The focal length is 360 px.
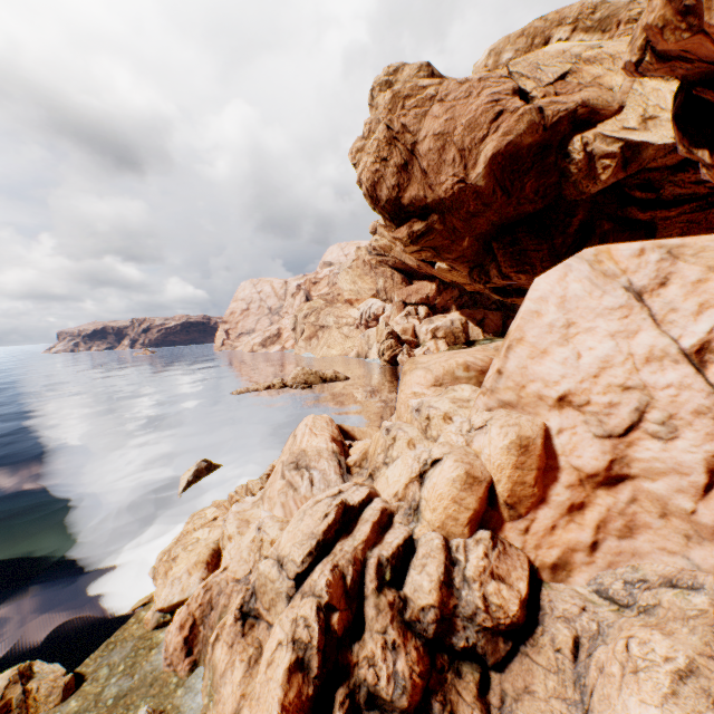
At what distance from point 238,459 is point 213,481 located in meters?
3.47

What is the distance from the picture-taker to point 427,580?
7449mm

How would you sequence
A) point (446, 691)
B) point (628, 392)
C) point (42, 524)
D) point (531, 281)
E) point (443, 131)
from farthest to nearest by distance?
point (531, 281) > point (443, 131) > point (42, 524) > point (628, 392) > point (446, 691)

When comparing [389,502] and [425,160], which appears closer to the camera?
[389,502]

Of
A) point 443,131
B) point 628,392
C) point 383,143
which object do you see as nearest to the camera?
point 628,392

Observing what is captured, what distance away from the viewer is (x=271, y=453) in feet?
86.0

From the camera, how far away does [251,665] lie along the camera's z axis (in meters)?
7.65

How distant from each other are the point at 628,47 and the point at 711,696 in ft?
61.4

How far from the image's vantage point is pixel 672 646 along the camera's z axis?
200 inches

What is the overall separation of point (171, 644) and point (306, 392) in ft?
127

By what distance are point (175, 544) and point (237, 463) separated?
12.3m

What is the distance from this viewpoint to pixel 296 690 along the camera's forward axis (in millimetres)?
6234

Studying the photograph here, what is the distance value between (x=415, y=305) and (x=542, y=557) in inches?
2762

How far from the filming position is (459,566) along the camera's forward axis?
25.3 ft

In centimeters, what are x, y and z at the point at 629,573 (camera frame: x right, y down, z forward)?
(562, 447, 736)

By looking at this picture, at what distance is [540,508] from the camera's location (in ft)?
27.2

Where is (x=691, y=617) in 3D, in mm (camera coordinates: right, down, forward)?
(5144, 4010, 5496)

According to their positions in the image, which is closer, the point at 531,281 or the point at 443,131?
the point at 443,131

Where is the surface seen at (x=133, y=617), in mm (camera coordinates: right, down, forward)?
(-7524, 8762, 12008)

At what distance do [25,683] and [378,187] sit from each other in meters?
41.7

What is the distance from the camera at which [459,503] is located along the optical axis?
8125 mm

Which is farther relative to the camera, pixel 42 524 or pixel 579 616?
pixel 42 524

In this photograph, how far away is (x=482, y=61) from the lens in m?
41.6
